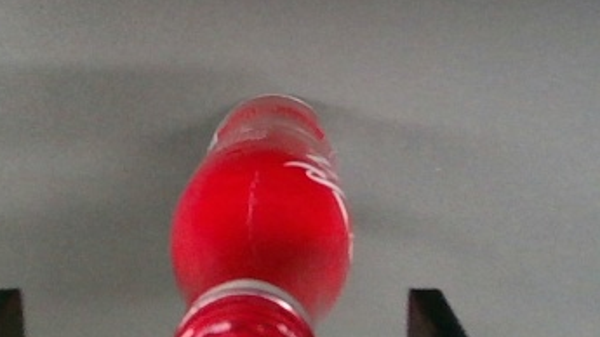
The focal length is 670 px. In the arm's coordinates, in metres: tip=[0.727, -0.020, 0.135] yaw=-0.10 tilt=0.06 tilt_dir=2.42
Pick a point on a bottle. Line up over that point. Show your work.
Bottle: pixel (263, 242)
Going straight down, the gripper lands at: (207, 303)
Offset right in the picture ≈ 0.013 m
Offset up in the picture ≈ 0.016 m
Picture right, in the arm's axes = (cos(yaw), sin(yaw)) = (cos(-0.10), sin(-0.10)) = (0.995, -0.100)
Picture up, in the arm's axes = (-sin(yaw), cos(yaw)) = (0.100, 0.995)
Move = offset right · picture right + offset up · picture up = 0.013 · (0.995, -0.100) + 0.016 · (0.100, 0.995) = (0.015, 0.015) m
Target = tip + move = (0.727, -0.020) + (0.015, 0.015) = (0.742, -0.005) m
Length of the move = √(0.015² + 0.015²) = 0.021 m
Lined up to begin with (within 0.02 m)? 0.021 ≥ 0.02, so no
